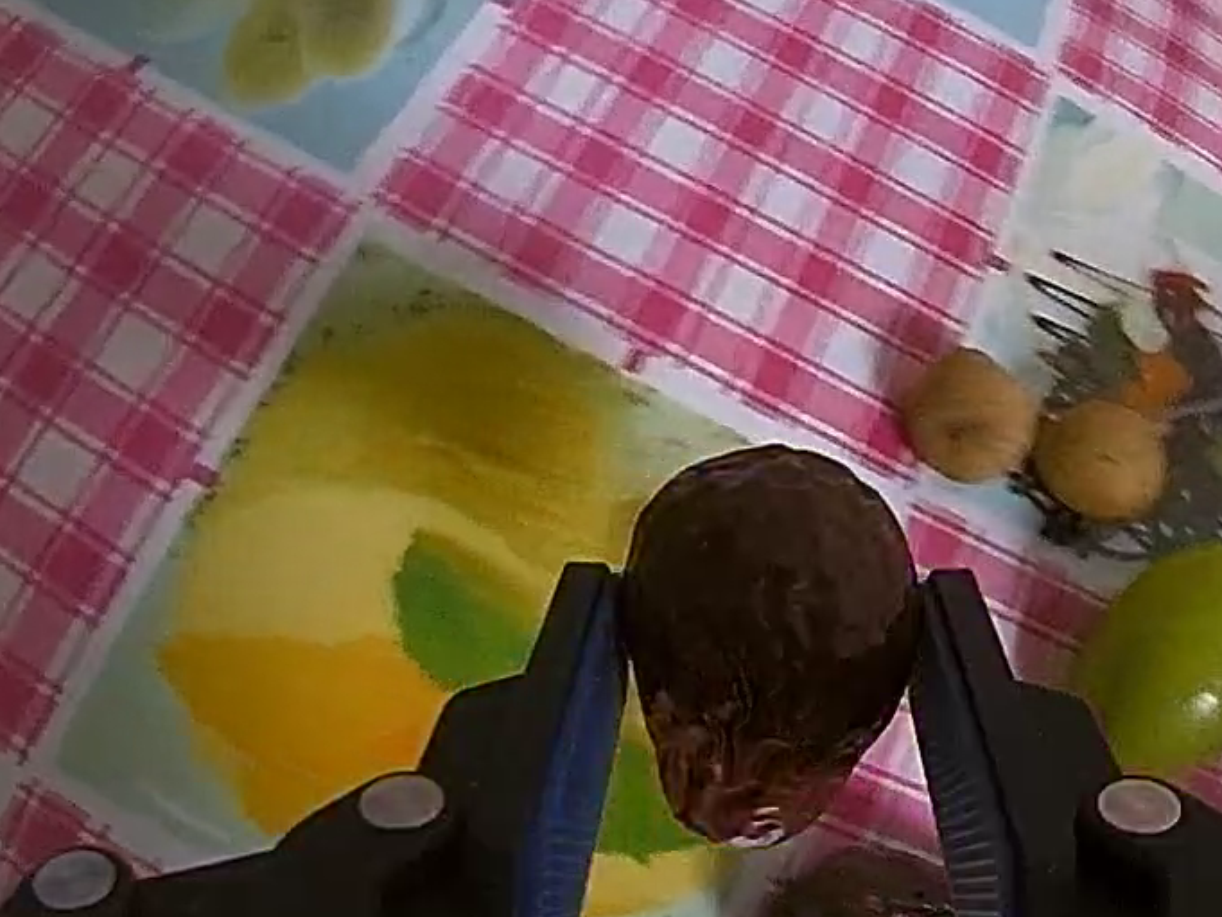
Suppose the green fruit @ column 1179, row 666 was accidentally set down in the brown fruit @ column 969, row 415's spot. To return it, should it go right or left in this view?
A. left
B. right
=> B
Suppose the brown fruit @ column 969, row 415 slid a tiny bit right within the picture. Would its on-screen distance from the green fruit @ column 1179, row 666 grow?
A. no
B. yes
=> A
If the image is read out row by row starting from the top, is the green fruit @ column 1179, row 666 reached after the brown fruit @ column 969, row 415?
A. yes
B. no
=> A
Pushing a blind up over this picture from the bottom, which disappears first: the green fruit @ column 1179, row 666 or the brown fruit @ column 969, row 415?
A. the green fruit
B. the brown fruit
=> A
